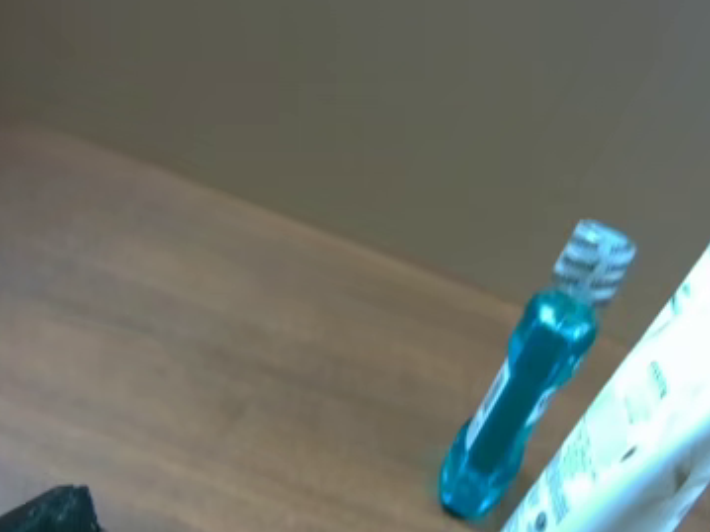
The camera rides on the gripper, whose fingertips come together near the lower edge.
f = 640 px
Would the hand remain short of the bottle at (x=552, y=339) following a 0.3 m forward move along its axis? no
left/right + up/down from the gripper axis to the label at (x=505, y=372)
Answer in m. right: 0.052 m / down: 0.112 m
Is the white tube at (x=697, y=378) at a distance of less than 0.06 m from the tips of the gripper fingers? no
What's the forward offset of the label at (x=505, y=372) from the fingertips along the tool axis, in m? roughly 0.211 m
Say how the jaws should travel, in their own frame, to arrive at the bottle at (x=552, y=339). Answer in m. right: 0.071 m / down: 0.085 m / forward: 0.198 m
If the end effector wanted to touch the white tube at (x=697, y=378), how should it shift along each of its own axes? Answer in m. right: 0.084 m / down: 0.031 m / forward: 0.083 m
